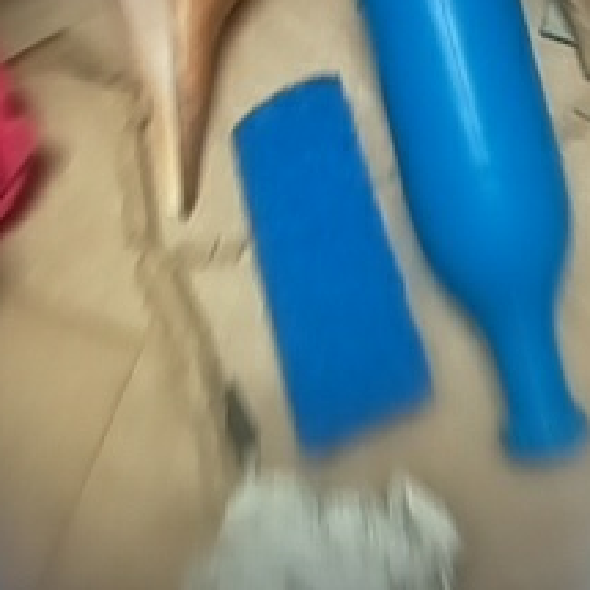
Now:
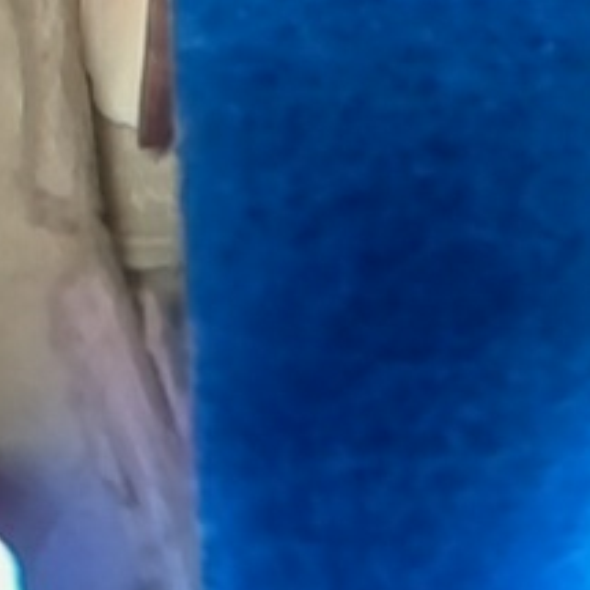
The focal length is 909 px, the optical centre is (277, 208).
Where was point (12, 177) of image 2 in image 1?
[125, 228]
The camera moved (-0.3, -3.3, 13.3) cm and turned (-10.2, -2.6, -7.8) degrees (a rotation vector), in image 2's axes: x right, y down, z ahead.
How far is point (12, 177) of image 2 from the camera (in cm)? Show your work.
Match in image 1: (125, 228)
Lens distortion: small
With the camera's turn undone = (125, 228) rotated by (10.2, 2.6, 7.8) degrees = (175, 48)
Shift in x = 175 − 12 = 163 px
Pixels from centre = 175 − 277 = -102 px
Depth = (focal length × move right − pixels from centre × move ahead) / shift = (909 × (-0.3) − (-102) × 13.3) / 163 = (-272.7 − (-1356.6)) / 163 = 1083.9 / 163 = 6.6 cm
